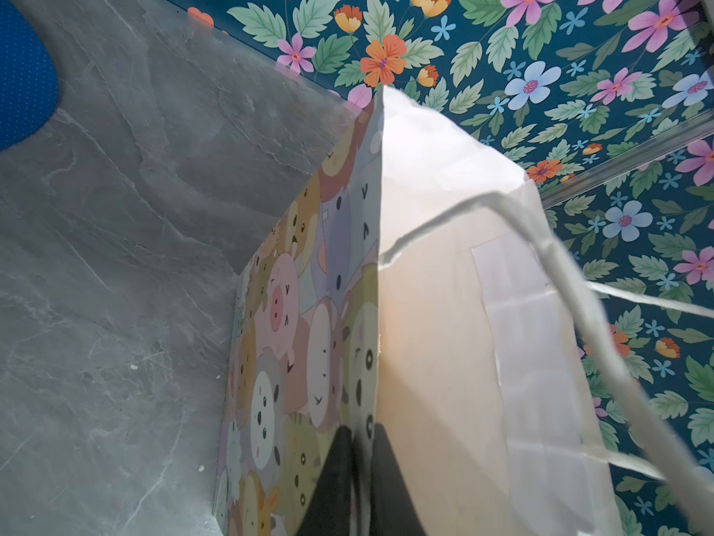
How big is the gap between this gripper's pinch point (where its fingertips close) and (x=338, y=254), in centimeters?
6.3

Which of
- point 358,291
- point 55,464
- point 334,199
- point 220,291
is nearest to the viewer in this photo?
point 358,291

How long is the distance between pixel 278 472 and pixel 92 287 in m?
0.242

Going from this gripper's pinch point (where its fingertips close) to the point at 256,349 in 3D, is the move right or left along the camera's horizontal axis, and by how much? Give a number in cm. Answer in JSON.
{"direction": "left", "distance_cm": 7.3}

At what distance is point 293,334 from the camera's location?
154mm

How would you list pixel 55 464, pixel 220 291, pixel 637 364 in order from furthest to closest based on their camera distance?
pixel 637 364
pixel 220 291
pixel 55 464

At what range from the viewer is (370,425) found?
0.085 meters

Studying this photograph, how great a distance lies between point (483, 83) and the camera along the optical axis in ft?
1.691

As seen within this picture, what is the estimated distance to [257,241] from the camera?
364mm

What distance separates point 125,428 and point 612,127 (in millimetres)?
894

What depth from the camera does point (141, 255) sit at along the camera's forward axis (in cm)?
29.4

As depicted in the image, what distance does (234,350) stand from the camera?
0.288 metres

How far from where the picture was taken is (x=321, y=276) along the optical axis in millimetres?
130

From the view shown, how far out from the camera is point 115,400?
0.835 ft

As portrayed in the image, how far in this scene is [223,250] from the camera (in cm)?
33.7

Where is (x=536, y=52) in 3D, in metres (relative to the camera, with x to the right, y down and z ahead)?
(0.285, -0.320, 0.468)

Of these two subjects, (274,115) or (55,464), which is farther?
(274,115)

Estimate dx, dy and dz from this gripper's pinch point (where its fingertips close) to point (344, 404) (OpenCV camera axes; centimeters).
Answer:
(-0.6, -1.0, 0.4)

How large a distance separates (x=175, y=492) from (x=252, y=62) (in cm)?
48.8

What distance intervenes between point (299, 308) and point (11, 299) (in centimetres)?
25.7

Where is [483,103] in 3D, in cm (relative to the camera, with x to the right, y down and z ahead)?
(23.4, -28.5, 54.9)

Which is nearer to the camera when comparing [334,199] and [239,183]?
[334,199]

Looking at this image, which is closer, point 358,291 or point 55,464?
point 358,291

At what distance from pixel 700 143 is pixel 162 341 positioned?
972 millimetres

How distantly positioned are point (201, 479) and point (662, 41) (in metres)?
0.818

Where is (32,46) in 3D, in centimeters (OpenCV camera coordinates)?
(-29.5, -18.9, 27.9)

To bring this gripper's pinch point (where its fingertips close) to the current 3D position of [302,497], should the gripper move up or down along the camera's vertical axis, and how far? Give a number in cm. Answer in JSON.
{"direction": "down", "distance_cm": 3.2}
